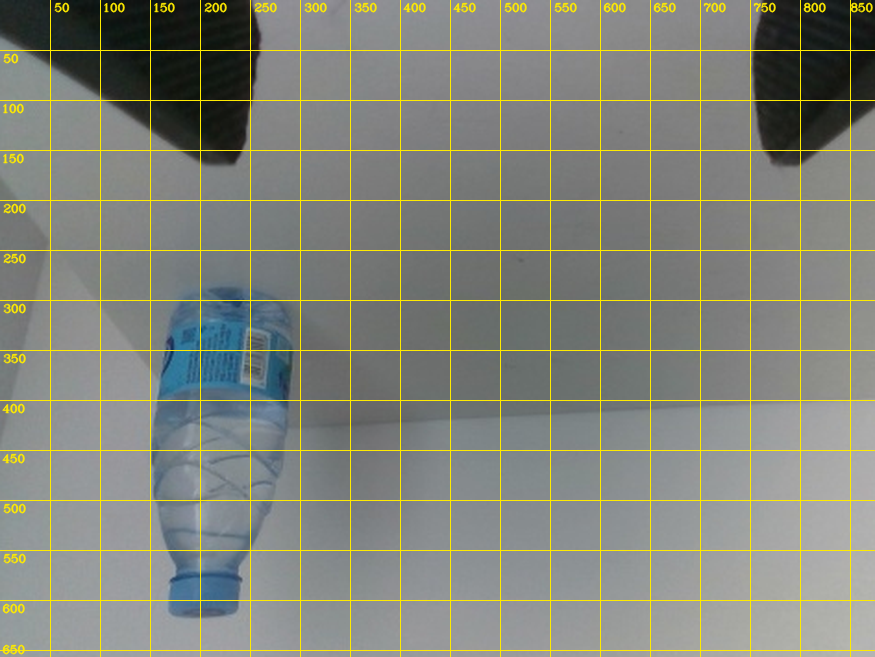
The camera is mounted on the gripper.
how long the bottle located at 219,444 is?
Around 164 millimetres.

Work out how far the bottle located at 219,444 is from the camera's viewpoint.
Around 406 millimetres.

